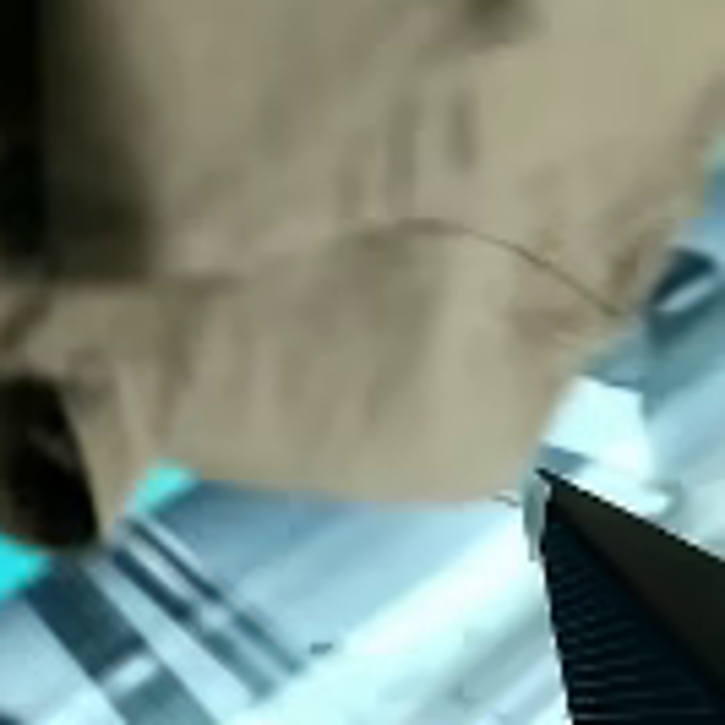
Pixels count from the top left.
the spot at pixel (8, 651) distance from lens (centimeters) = 31.8
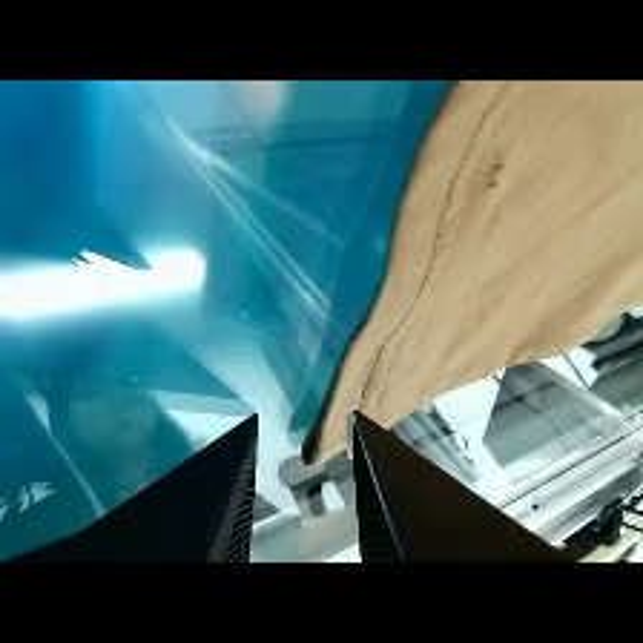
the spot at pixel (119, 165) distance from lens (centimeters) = 15.0
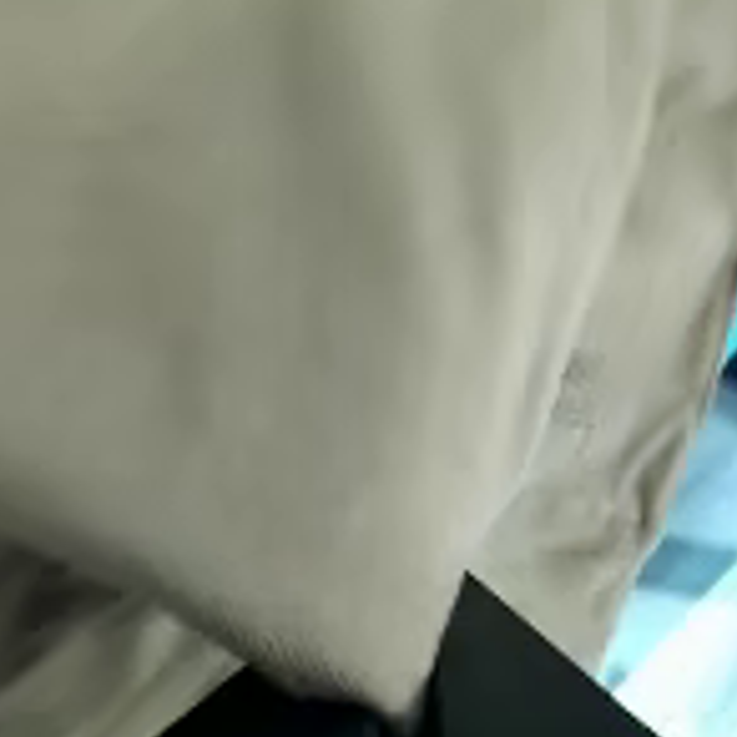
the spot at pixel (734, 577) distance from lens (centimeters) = 48.5
